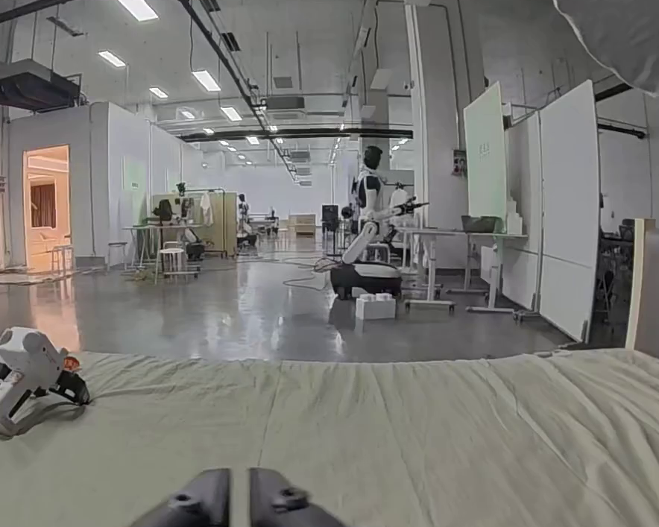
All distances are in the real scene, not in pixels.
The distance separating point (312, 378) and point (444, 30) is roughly six hundred twelve centimetres.
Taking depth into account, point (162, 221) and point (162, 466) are five hundred ninety-seven centimetres apart.
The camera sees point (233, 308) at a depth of three hundred ninety-five centimetres.
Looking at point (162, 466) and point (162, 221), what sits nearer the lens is point (162, 466).
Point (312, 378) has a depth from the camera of ninety-two centimetres.
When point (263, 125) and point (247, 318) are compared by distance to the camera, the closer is point (247, 318).
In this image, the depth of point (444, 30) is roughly five hundred fifty-two centimetres.
